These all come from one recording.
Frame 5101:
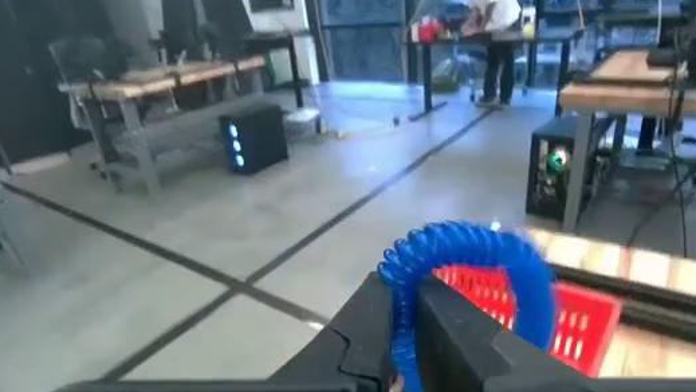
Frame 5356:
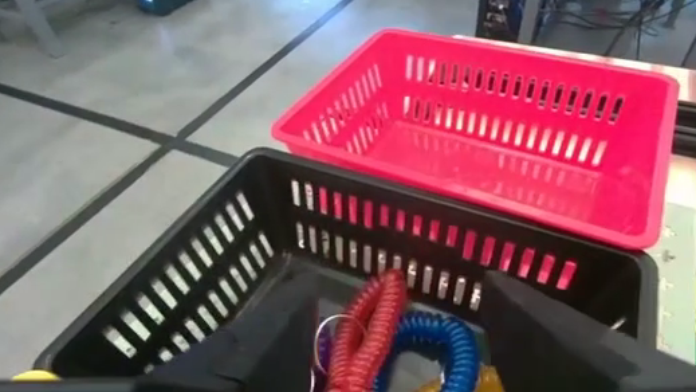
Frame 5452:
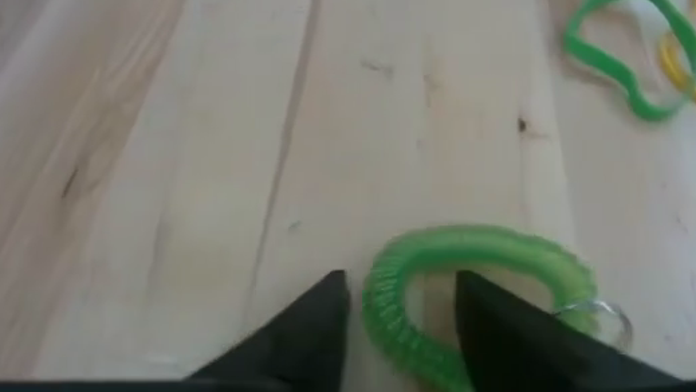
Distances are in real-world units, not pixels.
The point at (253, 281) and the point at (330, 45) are 0.07 metres apart.
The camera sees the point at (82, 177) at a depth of 0.11 metres.
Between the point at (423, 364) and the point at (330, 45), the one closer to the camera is the point at (423, 364).
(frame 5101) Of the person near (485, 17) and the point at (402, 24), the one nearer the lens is the person near (485, 17).
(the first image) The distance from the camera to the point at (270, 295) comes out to 2.05 metres.
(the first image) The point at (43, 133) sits 4.03 metres from the camera.
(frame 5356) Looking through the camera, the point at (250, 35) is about 2.60 metres away.
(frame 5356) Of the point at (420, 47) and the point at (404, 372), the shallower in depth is the point at (404, 372).
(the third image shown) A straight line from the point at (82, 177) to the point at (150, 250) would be 0.03 metres long.
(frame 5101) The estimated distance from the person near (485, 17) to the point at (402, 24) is 1.25 metres.
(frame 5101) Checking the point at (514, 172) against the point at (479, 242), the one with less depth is the point at (479, 242).
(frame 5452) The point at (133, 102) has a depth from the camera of 0.12 metres.
